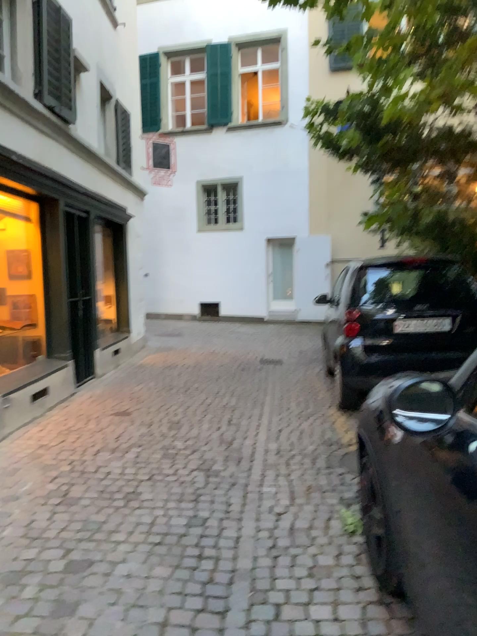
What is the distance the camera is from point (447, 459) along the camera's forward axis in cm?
138

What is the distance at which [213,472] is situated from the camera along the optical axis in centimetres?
357

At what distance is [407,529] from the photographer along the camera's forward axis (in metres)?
1.86

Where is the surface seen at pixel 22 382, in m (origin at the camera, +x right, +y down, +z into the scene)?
(-1.92, 0.64, 4.71)

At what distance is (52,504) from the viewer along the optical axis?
307 cm

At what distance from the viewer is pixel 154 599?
2211mm

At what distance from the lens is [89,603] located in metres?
2.17

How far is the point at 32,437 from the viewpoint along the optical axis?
13.9 feet

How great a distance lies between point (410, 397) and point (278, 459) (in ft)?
8.28

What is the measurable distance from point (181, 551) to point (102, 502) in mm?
747

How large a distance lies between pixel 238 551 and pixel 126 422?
92.9 inches

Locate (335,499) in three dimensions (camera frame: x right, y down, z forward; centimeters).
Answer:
(57, 110, 310)

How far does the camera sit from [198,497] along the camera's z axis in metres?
3.17

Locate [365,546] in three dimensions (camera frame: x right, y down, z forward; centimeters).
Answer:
(61, 113, 253)

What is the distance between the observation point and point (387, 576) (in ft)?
7.52

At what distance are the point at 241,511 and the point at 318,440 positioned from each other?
138cm
